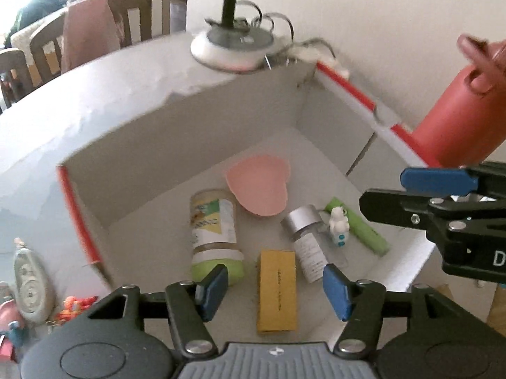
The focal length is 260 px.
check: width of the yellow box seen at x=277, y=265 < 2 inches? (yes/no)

Yes

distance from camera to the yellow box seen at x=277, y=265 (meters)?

Around 0.21 meters

